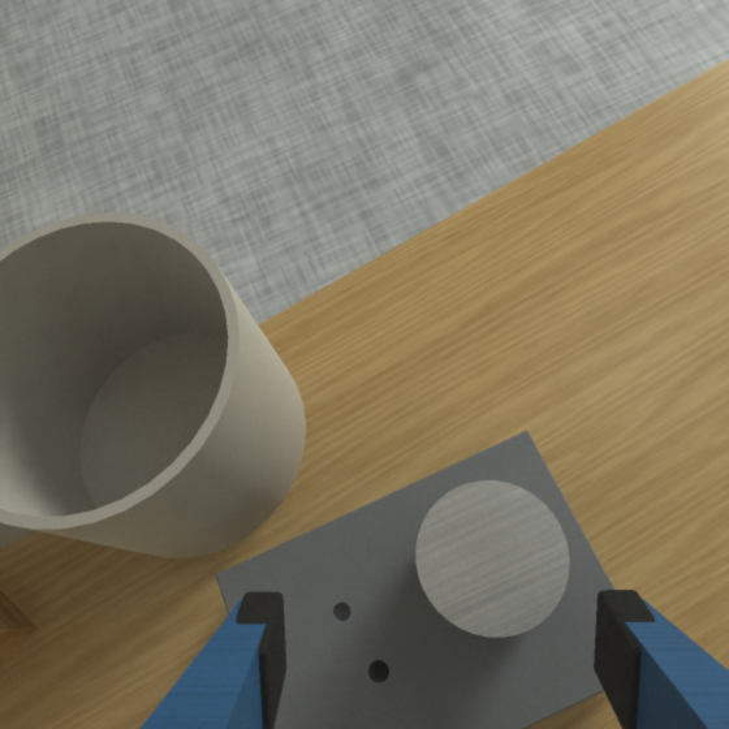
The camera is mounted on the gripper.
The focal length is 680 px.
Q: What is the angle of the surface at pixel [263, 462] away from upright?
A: approximately 0 deg
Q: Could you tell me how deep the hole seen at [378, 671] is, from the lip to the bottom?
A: approximately 1.1 cm
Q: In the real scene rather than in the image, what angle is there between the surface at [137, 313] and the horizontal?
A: approximately 90 deg
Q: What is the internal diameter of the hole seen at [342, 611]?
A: approximately 0.5 cm
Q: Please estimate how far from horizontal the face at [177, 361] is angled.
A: approximately 0 deg
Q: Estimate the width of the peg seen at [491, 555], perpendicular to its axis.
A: approximately 3.5 cm
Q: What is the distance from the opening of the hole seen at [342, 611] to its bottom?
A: approximately 0.4 cm
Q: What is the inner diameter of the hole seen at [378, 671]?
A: approximately 0.6 cm
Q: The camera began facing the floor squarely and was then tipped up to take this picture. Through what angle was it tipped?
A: approximately 22 deg
